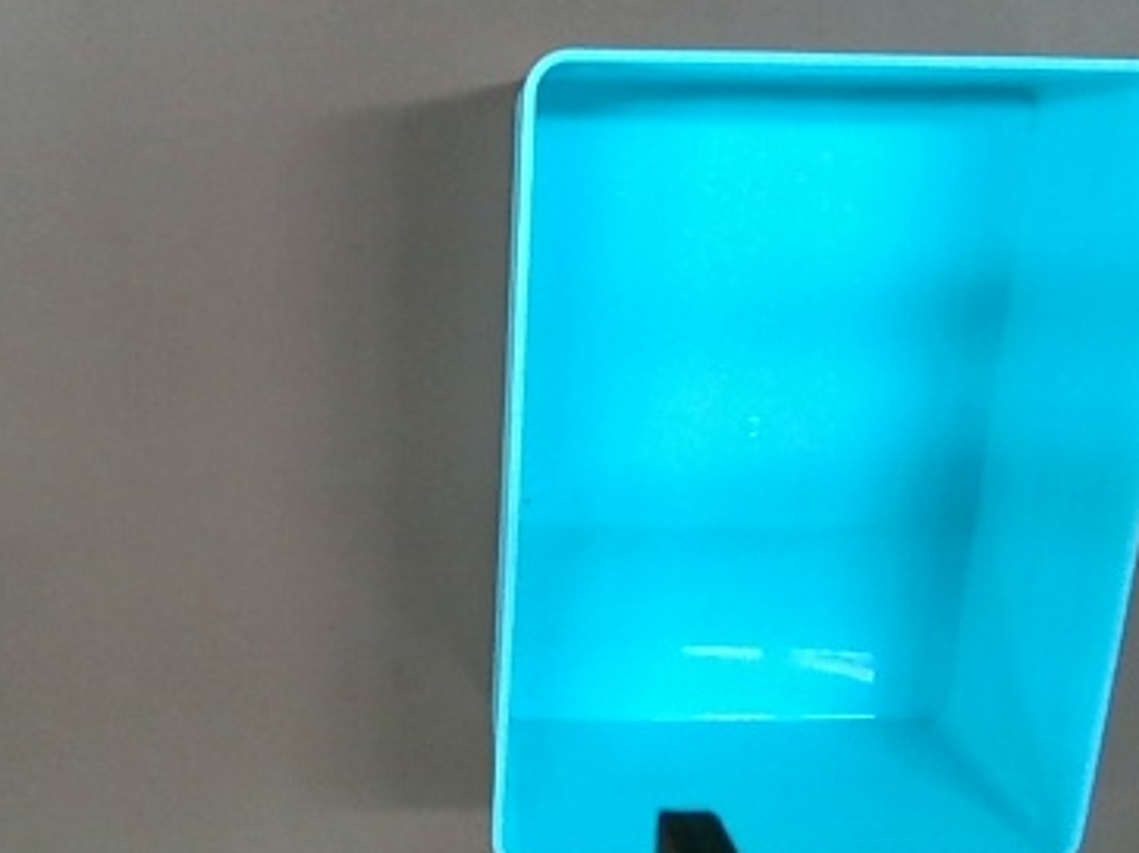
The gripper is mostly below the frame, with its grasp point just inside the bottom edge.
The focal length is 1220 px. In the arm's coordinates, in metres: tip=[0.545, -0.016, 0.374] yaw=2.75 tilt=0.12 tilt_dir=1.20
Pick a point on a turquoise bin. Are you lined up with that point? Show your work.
Turquoise bin: at (845, 308)
Spot straight below the gripper: (353, 327)
Offset right in the image ≈ 0.214 m
Offset up in the image ≈ 0.005 m
Image right, in the arm's axes = (cos(yaw), sin(yaw)) = (cos(2.75), sin(2.75)) = (-0.924, 0.382)
Image up, in the arm's axes = (-sin(yaw), cos(yaw)) = (-0.382, -0.924)
Move = offset right * image right + offset up * image up = 0.214 * (-0.924, 0.382) + 0.005 * (-0.382, -0.924) = (-0.200, 0.077) m
New position = tip + move = (0.545, -0.016) + (-0.200, 0.077) = (0.345, 0.061) m
Distance to move = sqrt((-0.200)^2 + 0.077^2) = 0.214 m
Lined up (within 0.02 m)? 0.214 >= 0.02, so no
